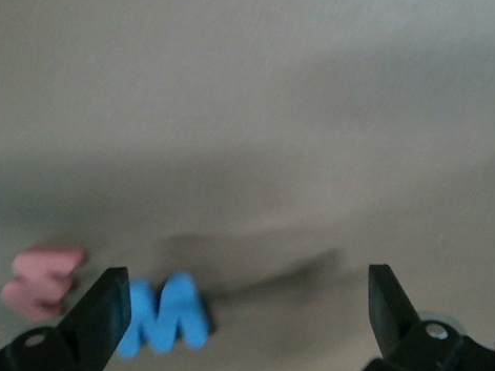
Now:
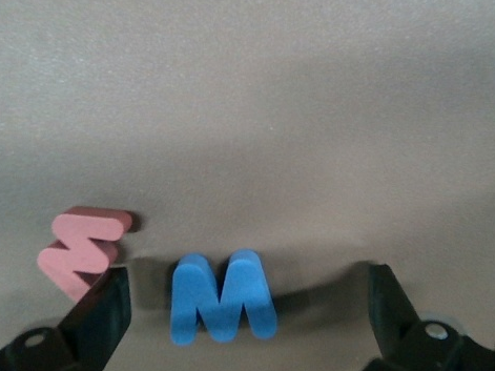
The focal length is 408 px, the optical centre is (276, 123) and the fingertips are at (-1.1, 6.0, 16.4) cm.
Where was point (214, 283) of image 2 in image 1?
[153, 303]
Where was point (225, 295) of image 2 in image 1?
[162, 313]
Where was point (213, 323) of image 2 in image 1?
[154, 337]
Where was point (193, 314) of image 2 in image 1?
[136, 332]
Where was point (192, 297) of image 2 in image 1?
[135, 317]
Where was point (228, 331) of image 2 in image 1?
[166, 344]
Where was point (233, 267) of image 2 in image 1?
[169, 288]
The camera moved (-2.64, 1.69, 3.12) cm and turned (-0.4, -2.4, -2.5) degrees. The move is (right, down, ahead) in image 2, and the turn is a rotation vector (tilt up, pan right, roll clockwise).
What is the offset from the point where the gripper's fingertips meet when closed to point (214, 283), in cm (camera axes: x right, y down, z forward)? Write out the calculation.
In image 1: (153, 303)
Lens distortion: small
Without the rotation = (153, 303) rotated by (0.4, 2.4, 2.5) degrees = (164, 292)
Parallax in x = 164 - 214 = -50 px
Pixels from centre = 164 - 276 = -112 px
Depth = (focal length * move right - pixels from centre * move ahead) / parallax = (408 * (-2.64) - (-112) * 3.12) / (-50) = (-1077.12 - (-349.44)) / (-50) = -727.68 / (-50) = 14.6 cm
Right of the camera = (x - centre x) * depth / focal length = (214 - 276) * 14.6 / 408 = -2.2 cm
Down from the camera = (y - centre y) * depth / focal length = (283 - 123) * 14.6 / 408 = 5.7 cm
From the fingertips = (right, down, depth) - fingertips = (-2.2, 5.7, 14.6) - (-1.1, 6.0, 16.4) = (-1.1, -0.3, -1.8) cm
Is that point where the fingertips would close? yes
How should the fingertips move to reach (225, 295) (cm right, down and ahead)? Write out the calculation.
In image 1: (162, 313)
Lens distortion: small
Without the rotation = (162, 313) rotated by (0.4, 2.4, 2.5) degrees = (173, 303)
Parallax in x = 173 - 225 = -52 px
Pixels from centre = 173 - 276 = -103 px
Depth = (focal length * move right - pixels from centre * move ahead) / parallax = (408 * (-2.64) - (-103) * 3.12) / (-52) = (-1077.12 - (-321.36)) / (-52) = -755.76 / (-52) = 14.5 cm
Right of the camera = (x - centre x) * depth / focal length = (225 - 276) * 14.5 / 408 = -1.8 cm
Down from the camera = (y - centre y) * depth / focal length = (295 - 123) * 14.5 / 408 = 6.1 cm
From the fingertips = (right, down, depth) - fingertips = (-1.8, 6.1, 14.5) - (-1.1, 6.0, 16.4) = (-0.7, 0.1, -1.9) cm
Is that point where the fingertips would close? yes
